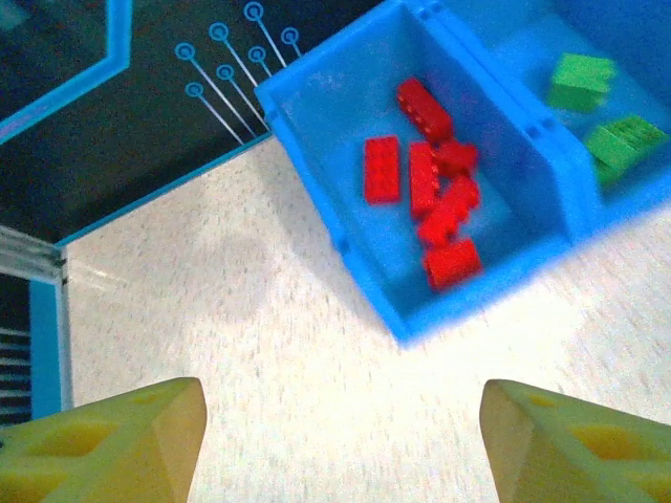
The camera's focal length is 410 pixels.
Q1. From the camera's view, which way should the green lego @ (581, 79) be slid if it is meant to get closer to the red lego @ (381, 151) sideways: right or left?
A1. Left.

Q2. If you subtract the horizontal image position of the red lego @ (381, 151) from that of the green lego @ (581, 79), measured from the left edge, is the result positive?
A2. Yes.

